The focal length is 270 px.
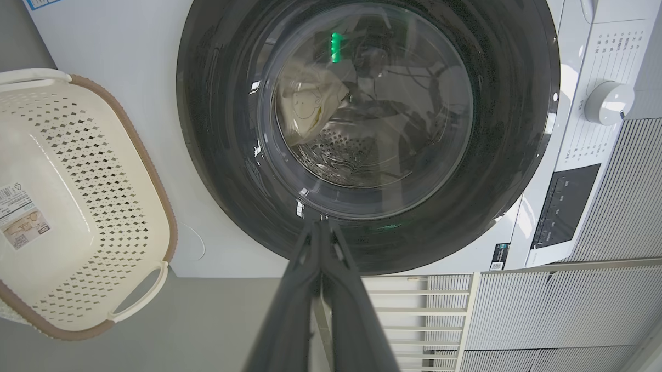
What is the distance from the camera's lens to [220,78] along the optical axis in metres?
0.306

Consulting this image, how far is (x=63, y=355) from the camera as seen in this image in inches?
13.74

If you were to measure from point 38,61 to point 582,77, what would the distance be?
704 mm

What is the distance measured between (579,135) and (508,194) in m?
0.117

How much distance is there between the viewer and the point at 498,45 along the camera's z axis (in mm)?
270

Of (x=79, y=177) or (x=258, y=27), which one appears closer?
(x=258, y=27)

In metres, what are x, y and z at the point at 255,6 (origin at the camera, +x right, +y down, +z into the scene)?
(-0.079, -0.188, 0.269)

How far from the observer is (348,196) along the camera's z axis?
433 mm

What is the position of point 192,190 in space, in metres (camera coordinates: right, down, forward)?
(-0.229, 0.008, 0.435)

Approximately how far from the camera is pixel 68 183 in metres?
0.378

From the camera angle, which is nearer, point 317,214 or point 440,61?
point 440,61

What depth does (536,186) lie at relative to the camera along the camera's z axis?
0.360 meters

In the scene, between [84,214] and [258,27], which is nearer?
[258,27]

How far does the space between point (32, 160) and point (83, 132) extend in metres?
0.077

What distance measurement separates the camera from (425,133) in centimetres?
36.8

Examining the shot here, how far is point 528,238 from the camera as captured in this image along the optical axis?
0.403 metres

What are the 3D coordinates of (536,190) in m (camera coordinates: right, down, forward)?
(0.285, 0.007, 0.363)

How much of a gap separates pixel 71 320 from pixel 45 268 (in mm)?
108

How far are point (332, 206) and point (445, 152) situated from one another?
0.603 feet

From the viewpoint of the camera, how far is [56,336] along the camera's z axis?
0.252 metres

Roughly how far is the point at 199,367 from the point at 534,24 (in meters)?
0.889
